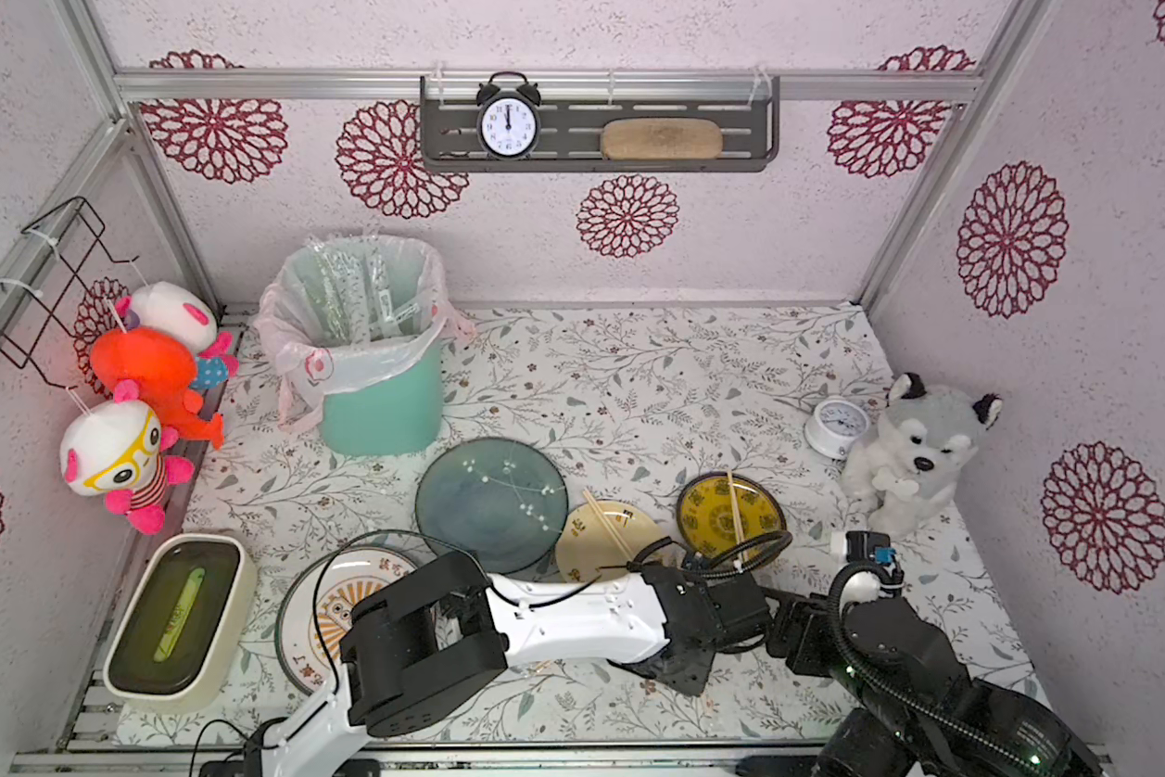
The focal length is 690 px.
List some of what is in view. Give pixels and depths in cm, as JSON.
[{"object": "red orange plush toy", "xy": [139, 359], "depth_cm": 91.3}, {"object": "white pink plush doll", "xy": [172, 307], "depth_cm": 95.4}, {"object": "white container green inside", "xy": [182, 580], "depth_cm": 86.6}, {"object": "small white round gauge", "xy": [836, 422], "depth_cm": 103.1}, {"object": "white plush doll yellow glasses", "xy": [135, 471], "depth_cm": 83.6}, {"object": "wooden brush", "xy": [620, 139], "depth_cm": 92.6}]
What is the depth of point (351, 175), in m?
1.079
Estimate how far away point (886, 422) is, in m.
0.881
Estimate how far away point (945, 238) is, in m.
1.077
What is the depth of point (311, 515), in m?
0.978
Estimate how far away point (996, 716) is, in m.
0.516
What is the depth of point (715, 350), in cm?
118.4
